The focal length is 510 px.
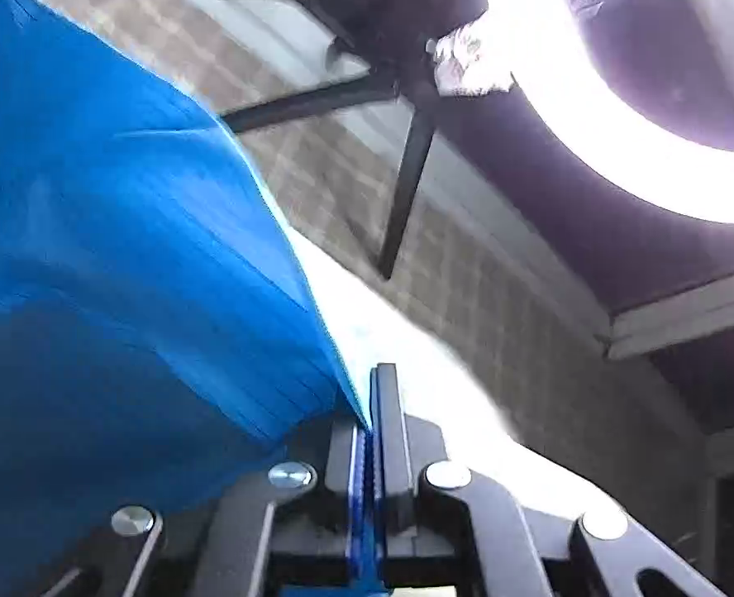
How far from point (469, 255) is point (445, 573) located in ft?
1.853

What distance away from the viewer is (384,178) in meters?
0.535

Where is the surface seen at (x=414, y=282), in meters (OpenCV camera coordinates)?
(0.049, -0.016, 0.531)

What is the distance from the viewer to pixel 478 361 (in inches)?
22.56

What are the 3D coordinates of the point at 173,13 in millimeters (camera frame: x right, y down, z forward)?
(-179, -256, 392)

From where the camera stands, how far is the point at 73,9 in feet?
1.071

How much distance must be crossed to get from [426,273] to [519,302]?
180mm

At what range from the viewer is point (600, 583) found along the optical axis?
47 mm

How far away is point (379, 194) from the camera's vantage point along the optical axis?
0.525 metres

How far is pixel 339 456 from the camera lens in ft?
0.253

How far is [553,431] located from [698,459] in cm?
67.0

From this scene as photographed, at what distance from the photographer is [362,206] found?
1.655 ft

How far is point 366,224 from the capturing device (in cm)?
50.3

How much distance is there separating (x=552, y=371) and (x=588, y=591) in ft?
2.214
